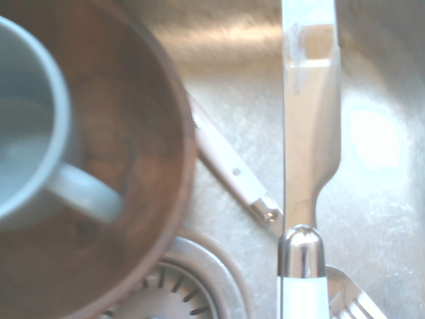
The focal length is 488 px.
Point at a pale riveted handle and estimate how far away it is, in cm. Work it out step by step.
Location: (229, 166)
Opposite edges: (217, 177), (241, 158)
Span in pixels = √((241 − 217)² + (177 − 158)²) = 31 px
Physical span ≈ 1.8 cm
Depth = focal length × physical span ÷ span in pixels = 488 × 1.8 ÷ 31 = 28.3 cm
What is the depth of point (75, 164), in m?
0.23
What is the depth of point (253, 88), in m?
0.29
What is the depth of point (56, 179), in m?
0.19
